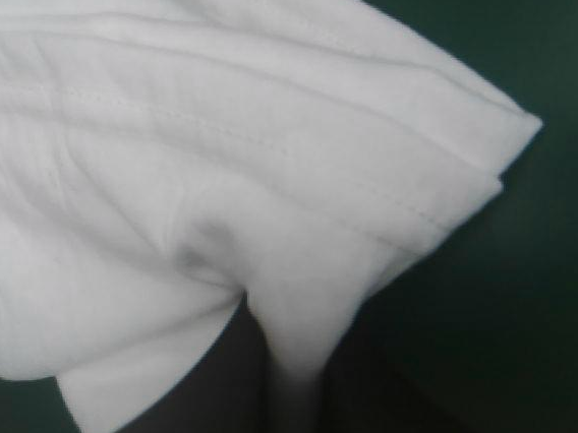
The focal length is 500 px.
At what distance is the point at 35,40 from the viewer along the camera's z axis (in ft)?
0.479

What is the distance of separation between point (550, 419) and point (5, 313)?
149 millimetres

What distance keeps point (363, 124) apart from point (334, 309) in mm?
39

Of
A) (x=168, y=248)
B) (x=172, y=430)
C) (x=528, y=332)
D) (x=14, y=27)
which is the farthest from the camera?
(x=14, y=27)

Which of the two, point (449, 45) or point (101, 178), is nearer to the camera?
point (449, 45)

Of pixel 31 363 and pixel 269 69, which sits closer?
pixel 269 69

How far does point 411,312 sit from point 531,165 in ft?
0.133

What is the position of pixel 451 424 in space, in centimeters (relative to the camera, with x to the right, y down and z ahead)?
(2.2, 2.8, 7.0)

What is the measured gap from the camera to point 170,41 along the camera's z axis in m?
0.128

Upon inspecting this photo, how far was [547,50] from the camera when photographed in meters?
0.092

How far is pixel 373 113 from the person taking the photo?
106mm

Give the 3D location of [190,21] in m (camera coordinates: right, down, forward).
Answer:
(-0.025, -0.050, 0.128)

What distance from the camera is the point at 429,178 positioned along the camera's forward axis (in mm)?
102

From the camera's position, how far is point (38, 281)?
0.502 feet

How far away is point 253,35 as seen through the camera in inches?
4.71

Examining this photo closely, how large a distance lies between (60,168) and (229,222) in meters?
0.063

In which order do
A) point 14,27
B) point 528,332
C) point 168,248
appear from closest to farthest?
point 528,332
point 168,248
point 14,27

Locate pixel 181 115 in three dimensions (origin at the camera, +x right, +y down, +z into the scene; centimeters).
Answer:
(-2.7, -2.5, 12.4)

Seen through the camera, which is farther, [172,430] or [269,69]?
[269,69]

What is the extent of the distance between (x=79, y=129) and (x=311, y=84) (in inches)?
2.79

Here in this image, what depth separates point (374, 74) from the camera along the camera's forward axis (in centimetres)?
10.7

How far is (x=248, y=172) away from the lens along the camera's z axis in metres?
0.116

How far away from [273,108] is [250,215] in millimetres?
25
